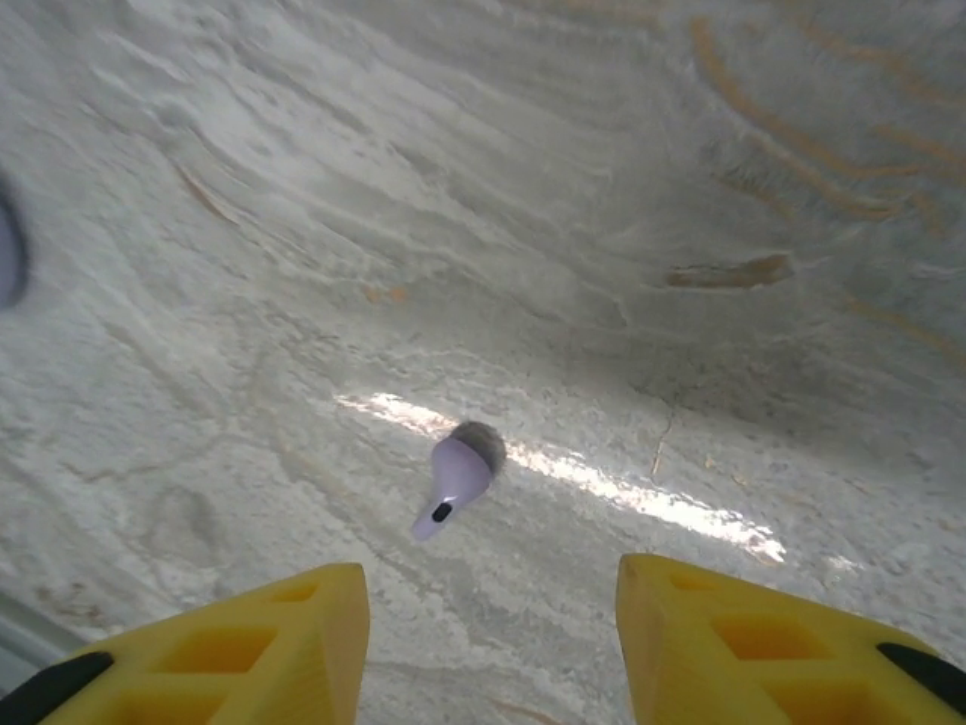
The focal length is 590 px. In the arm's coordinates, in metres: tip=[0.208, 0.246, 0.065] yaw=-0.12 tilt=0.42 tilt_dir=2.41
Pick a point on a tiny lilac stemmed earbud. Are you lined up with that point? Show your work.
Tiny lilac stemmed earbud: pixel (471, 453)
Going straight down, the gripper lands at: (567, 464)
Offset right in the picture ~ -0.021 m
Offset up in the picture ~ 0.002 m
Picture right, in the arm's axes = (cos(yaw), sin(yaw)) = (cos(-0.12), sin(-0.12)) = (0.993, -0.120)
Picture up, in the arm's axes = (-sin(yaw), cos(yaw)) = (0.120, 0.993)
Move = offset right * picture right + offset up * picture up = -0.021 * (0.993, -0.120) + 0.002 * (0.120, 0.993) = (-0.021, 0.005) m
Goal = tip + move = (0.208, 0.246) + (-0.021, 0.005) = (0.187, 0.251) m
Distance to move = sqrt((-0.021)**2 + 0.005**2) = 0.022 m
Lined up (within 0.02 m)? 0.022 >= 0.02, so no
